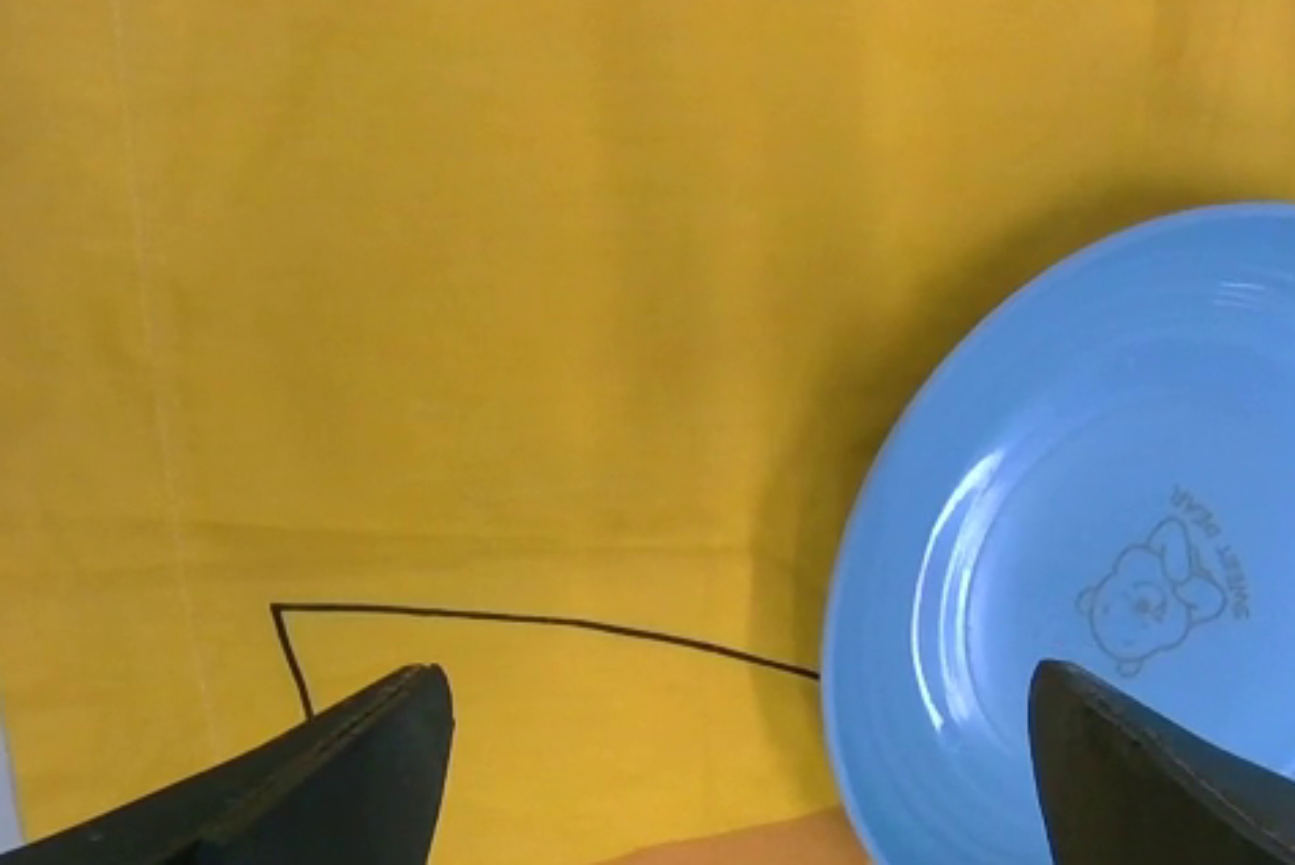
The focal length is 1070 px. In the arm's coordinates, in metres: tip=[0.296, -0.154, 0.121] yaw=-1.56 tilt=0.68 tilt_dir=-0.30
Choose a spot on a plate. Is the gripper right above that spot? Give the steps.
Plate: pixel (1233, 470)
Where the gripper would land: (635, 540)
Gap right in the image ≈ 0.154 m
Gap up in the image ≈ 0.011 m
Image right, in the arm's axes = (cos(yaw), sin(yaw)) = (cos(-1.56), sin(-1.56)) = (0.011, -1.000)
Image up, in the arm's axes = (-sin(yaw), cos(yaw)) = (1.000, 0.011)
Move = gap right * image right + gap up * image up = 0.154 * (0.011, -1.000) + 0.011 * (1.000, 0.011) = (0.013, -0.154) m
New position = tip + move = (0.296, -0.154) + (0.013, -0.154) = (0.309, -0.308) m
Distance to move = sqrt(0.013^2 + (-0.154)^2) = 0.155 m
Lined up (within 0.02 m)? 0.155 >= 0.02, so no
